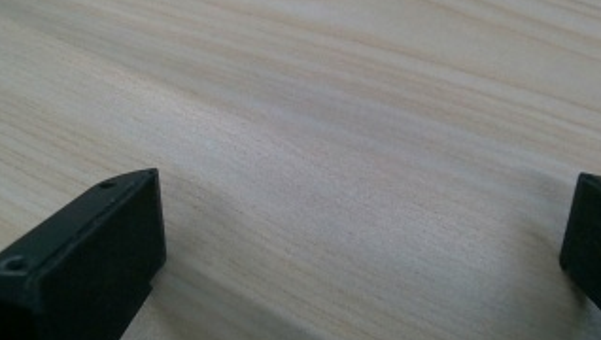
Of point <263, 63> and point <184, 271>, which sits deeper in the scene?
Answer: Point <263, 63>.
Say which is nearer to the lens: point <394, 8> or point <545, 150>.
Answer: Point <545, 150>.
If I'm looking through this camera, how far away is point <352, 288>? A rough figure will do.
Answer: ~4 inches.
